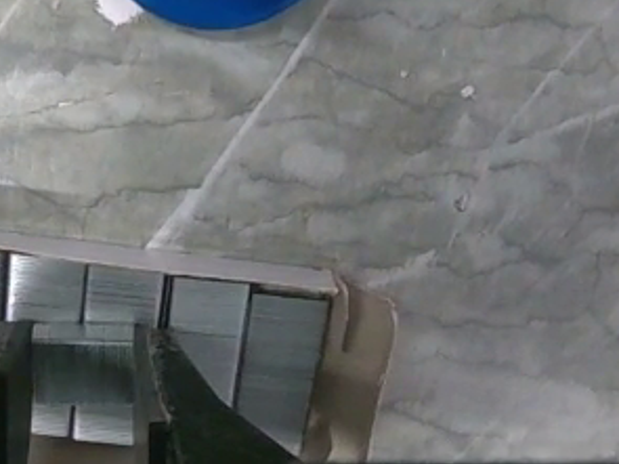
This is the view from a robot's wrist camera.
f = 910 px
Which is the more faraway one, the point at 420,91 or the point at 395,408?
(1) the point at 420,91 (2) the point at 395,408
(2) the point at 395,408
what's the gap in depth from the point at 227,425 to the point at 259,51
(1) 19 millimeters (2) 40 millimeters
(2) 40 millimeters
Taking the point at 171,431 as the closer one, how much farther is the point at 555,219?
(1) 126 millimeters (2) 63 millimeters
(2) 63 millimeters
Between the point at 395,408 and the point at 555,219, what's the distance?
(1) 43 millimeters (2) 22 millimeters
(1) 43 millimeters
